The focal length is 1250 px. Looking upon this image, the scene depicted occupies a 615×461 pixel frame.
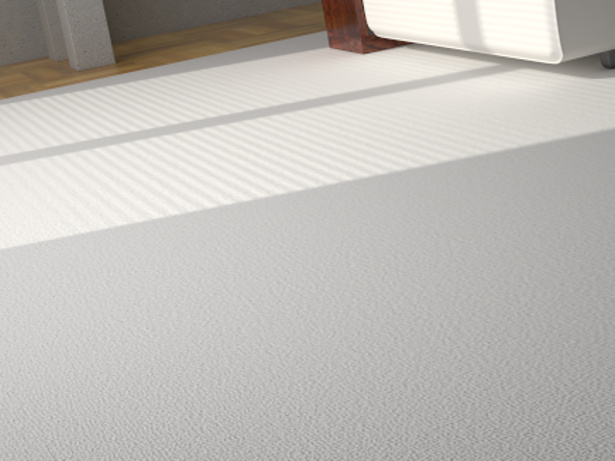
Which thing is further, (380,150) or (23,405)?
(380,150)

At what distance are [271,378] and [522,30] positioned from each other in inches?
97.1

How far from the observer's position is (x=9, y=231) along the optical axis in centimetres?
364

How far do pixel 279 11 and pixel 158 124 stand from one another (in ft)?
10.6

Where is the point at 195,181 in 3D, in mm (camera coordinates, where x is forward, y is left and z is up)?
(3855, 337, 152)

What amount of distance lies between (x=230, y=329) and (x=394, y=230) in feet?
2.00

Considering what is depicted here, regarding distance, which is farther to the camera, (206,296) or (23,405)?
(206,296)

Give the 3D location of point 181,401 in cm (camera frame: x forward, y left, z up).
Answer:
(226, 22, -30)

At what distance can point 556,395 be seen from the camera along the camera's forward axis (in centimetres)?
200

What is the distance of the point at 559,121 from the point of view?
3.79 metres

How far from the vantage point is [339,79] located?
5.16m

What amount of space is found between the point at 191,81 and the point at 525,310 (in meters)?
3.62

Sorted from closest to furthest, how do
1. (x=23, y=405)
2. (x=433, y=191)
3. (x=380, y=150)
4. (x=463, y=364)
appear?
(x=463, y=364) < (x=23, y=405) < (x=433, y=191) < (x=380, y=150)

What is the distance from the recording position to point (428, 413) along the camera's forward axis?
6.64 ft

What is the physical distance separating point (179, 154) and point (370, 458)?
2485mm

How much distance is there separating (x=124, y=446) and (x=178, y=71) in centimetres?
417

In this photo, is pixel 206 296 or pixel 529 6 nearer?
pixel 206 296

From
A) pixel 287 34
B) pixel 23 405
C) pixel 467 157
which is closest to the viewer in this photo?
pixel 23 405

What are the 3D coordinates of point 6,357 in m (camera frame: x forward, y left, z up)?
(2.65, 0.61, -0.26)

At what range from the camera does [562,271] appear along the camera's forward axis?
2533 millimetres

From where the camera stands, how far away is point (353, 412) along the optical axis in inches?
82.0

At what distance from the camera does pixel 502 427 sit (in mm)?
1928

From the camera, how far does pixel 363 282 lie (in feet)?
8.82
